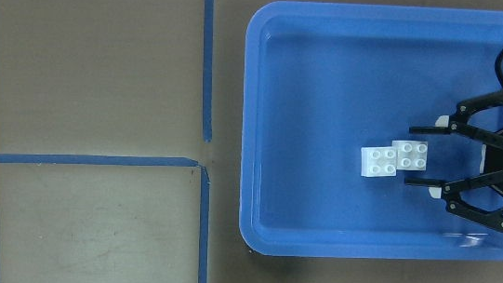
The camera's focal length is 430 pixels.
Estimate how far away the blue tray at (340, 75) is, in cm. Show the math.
Actual size ≈ 26.3 cm
Edge pixels: (374, 257), (379, 6)
Size in the image = √((379 - 374)² + (257 - 6)²) = 251 px
Depth = focal length · actual size / size in the image = 430 · 26.3 / 251 = 45.1 cm
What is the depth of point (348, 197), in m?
0.492
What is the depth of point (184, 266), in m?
0.498
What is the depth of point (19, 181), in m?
0.483
